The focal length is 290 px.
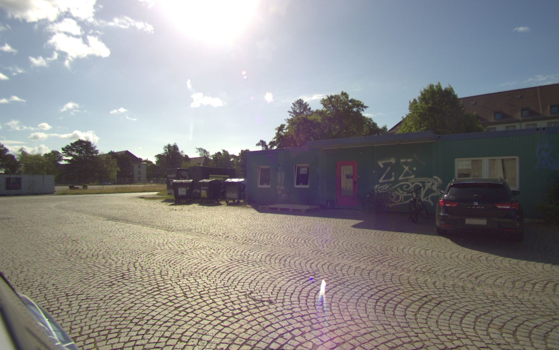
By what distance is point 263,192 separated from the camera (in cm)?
1611

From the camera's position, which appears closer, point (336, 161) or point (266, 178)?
point (336, 161)

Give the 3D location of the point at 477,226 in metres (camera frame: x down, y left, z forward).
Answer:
(1.08, -4.35, 6.22)

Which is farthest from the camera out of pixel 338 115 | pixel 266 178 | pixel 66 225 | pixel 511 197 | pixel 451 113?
pixel 338 115

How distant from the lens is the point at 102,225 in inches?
419

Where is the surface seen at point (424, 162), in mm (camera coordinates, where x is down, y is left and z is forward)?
(-433, -5833, 11355)

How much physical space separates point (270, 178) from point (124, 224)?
880 cm

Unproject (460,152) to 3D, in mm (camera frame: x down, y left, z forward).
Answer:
(-754, -6813, 10698)

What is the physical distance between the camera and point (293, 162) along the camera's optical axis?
1496 centimetres

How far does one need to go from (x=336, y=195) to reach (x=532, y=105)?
6338 centimetres

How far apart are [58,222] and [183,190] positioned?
791 centimetres

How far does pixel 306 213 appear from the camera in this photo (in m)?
12.3

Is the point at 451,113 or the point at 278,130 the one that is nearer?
the point at 451,113

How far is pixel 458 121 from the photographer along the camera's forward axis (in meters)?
32.7

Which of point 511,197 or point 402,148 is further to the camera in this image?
point 402,148

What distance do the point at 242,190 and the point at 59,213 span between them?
10.0 meters

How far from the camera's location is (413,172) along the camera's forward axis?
1161 cm

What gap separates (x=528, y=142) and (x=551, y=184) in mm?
1467

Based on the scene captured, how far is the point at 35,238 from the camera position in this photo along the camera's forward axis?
787cm

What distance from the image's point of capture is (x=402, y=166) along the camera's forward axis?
1184cm

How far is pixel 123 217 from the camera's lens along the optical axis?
1350 cm

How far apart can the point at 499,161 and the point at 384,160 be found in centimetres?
385

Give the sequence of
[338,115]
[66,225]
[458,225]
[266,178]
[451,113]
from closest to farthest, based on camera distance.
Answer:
[458,225], [66,225], [266,178], [451,113], [338,115]
